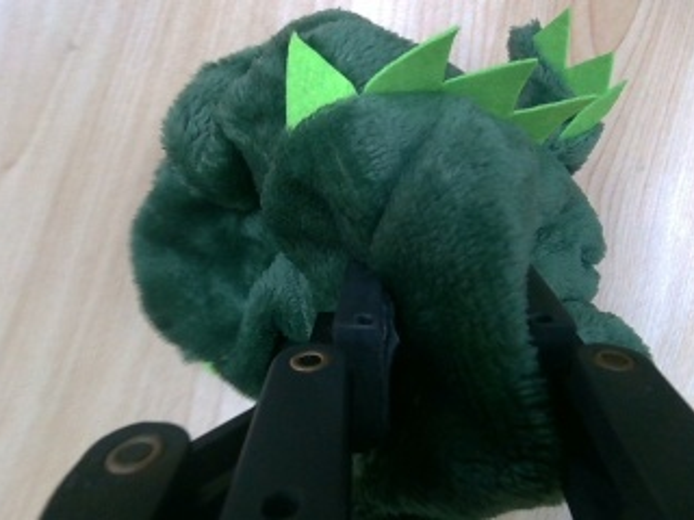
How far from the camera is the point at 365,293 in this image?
0.081 meters

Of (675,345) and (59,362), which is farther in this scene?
(59,362)

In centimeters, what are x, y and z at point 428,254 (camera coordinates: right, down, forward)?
(1.3, -0.1, 7.4)

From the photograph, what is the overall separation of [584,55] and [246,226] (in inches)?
5.82

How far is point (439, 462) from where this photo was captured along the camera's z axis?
7.6 centimetres

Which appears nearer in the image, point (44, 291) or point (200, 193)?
point (200, 193)

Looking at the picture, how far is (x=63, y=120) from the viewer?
0.663 ft

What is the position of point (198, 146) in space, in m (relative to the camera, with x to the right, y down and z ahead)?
(-0.039, -0.030, 0.129)

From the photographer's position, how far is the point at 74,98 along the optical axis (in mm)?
202

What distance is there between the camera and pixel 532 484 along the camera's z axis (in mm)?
69

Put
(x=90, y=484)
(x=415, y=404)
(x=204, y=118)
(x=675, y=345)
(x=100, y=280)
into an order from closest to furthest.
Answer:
(x=90, y=484) → (x=415, y=404) → (x=204, y=118) → (x=675, y=345) → (x=100, y=280)

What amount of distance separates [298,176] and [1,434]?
193mm

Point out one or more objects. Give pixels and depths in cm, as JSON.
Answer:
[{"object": "plush dinosaur", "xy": [239, 204], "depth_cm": 14.2}]

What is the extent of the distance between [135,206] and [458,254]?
6.46 inches

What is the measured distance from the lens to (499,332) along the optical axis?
0.070 m

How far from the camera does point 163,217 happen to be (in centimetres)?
13.5

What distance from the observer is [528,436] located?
0.069 meters

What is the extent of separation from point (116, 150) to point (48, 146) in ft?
0.093
